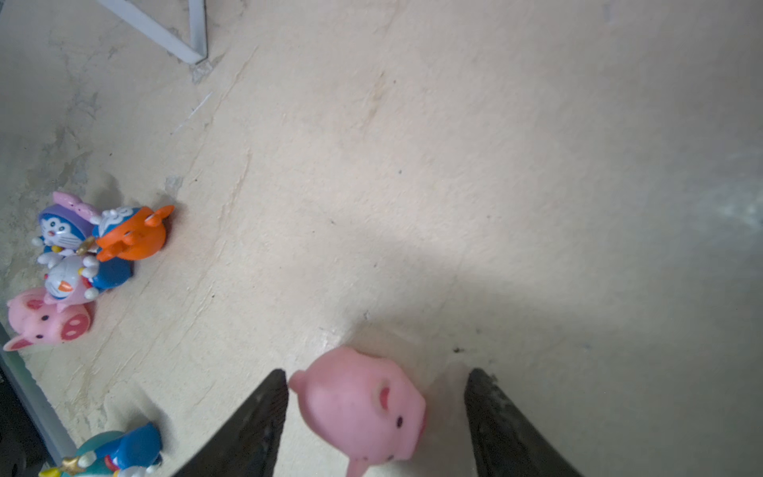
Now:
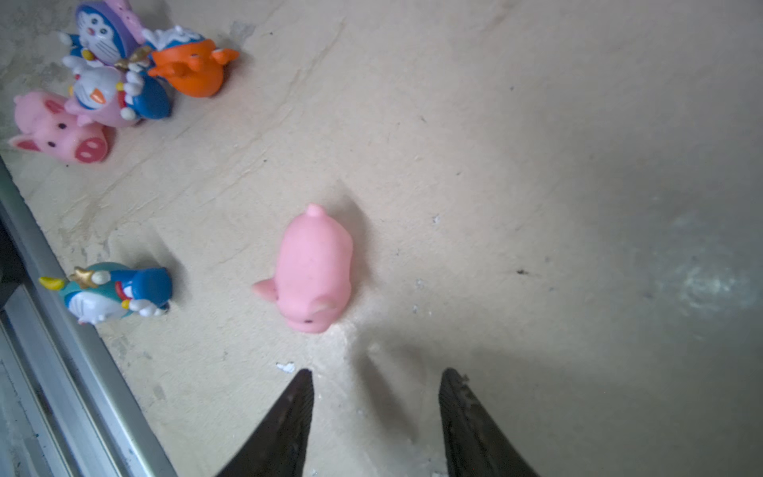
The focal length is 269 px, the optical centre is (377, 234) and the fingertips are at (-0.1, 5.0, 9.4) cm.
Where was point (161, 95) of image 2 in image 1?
[119, 263]
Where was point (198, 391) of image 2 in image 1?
out of view
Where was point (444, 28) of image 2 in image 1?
[330, 134]
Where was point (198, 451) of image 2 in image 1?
out of view
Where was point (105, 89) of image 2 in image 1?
[70, 278]
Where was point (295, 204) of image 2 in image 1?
[245, 331]
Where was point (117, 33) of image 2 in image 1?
[74, 225]
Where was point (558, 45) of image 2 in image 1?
[429, 120]
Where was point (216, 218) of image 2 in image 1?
[184, 361]
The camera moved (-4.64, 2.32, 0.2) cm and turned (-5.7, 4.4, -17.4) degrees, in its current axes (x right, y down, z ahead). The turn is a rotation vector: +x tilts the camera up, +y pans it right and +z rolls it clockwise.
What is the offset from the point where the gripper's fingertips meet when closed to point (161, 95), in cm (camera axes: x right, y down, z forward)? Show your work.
Match in image 1: (119, 263)
Lens distortion: small
Without the rotation = (119, 263) rotated by (5.7, -4.4, 17.4) degrees = (81, 149)
Disparity in x = 81 - 161 = -80 px
Pixels from centre = 81 - 377 = -296 px
Depth = (focal length * move right - pixels from centre * move ahead) / disparity = (269 * (-4.64) - (-296) * 0.2) / (-80) = (-1248.16 - (-59.2)) / (-80) = -1188.96 / (-80) = 14.9 cm
Right of the camera ≈ -12.0 cm
Down from the camera ≈ -7.2 cm
Offset = (right, down, depth) - fingertips = (-12.0, -7.2, 14.9) - (-0.1, 5.0, 9.4) = (-11.9, -12.2, 5.5) cm
Between the fingers? no
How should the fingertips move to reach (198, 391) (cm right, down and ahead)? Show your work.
Match in image 1: out of view, so can't triangulate
Depth by eye ≈ 13.8 cm
Right of the camera ≈ -9.2 cm
Down from the camera ≈ 7.6 cm
Offset = (right, down, depth) - fingertips = (-9.2, 7.6, 13.8) - (-0.1, 5.0, 9.4) = (-9.1, 2.6, 4.4) cm
Between the fingers? no
